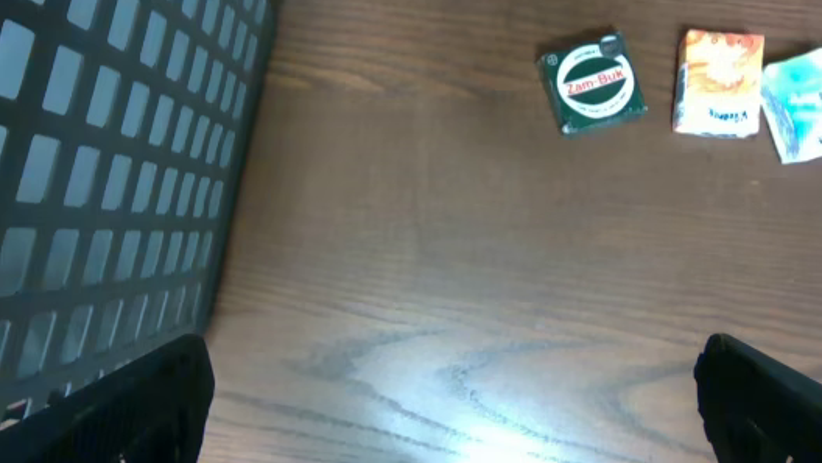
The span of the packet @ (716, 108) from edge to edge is 2.2 inches.
